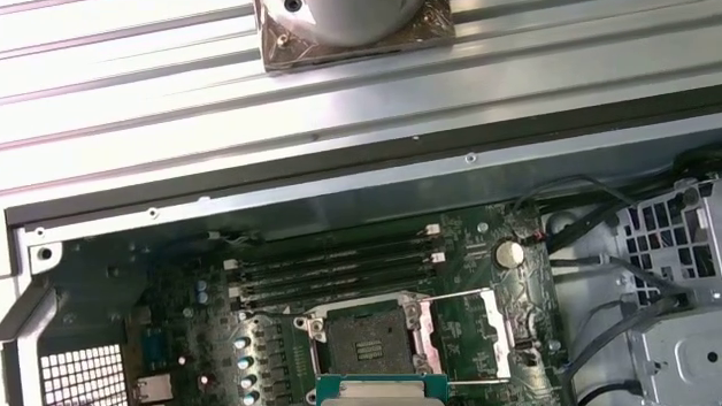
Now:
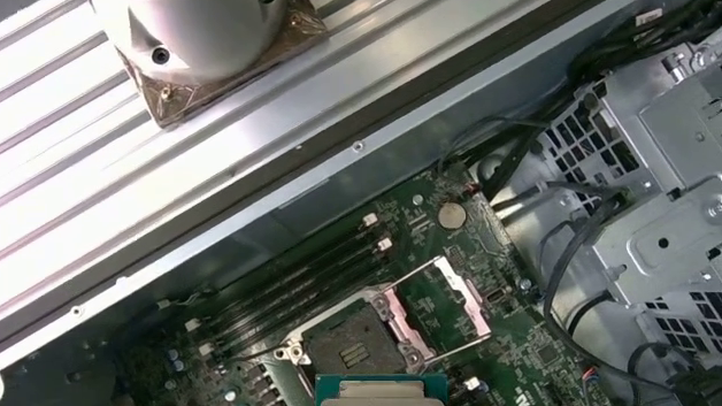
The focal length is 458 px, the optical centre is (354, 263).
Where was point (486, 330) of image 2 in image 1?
[507, 374]
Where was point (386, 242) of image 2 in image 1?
[441, 256]
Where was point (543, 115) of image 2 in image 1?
[631, 192]
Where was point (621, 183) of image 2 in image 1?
[688, 285]
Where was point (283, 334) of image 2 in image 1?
[310, 305]
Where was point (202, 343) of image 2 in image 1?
[233, 285]
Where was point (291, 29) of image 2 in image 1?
[422, 23]
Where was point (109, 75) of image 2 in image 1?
[235, 4]
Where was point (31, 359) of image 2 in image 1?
[86, 241]
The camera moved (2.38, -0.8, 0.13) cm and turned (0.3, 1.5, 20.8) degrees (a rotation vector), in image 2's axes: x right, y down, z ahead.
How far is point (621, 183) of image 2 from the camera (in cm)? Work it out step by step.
Match in image 1: (688, 285)
Lens distortion: small
Without the rotation = (688, 285) rotated by (-0.3, -1.5, -20.8) degrees = (657, 171)
Parallax in x = 657 - 621 = 36 px
Pixels from centre = 657 - 354 = 303 px
Depth = (focal length × move right - pixels from centre × move ahead) / parallax = (458 × 2.38 - 303 × 0.13) / 36 = (1090.04 - 39.39) / 36 = 1050.65 / 36 = 29.2 cm
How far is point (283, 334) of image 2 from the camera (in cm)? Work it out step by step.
Match in image 1: (310, 305)
Lens distortion: small
Without the rotation = (310, 305) rotated by (-0.3, -1.5, -20.8) degrees = (316, 323)
Parallax in x = 316 - 283 = 33 px
Pixels from centre = 316 - 354 = -38 px
Depth = (focal length × move right - pixels from centre × move ahead) / parallax = (458 × 2.38 - (-38) × 0.13) / 33 = (1090.04 - (-4.94)) / 33 = 1094.98 / 33 = 33.2 cm
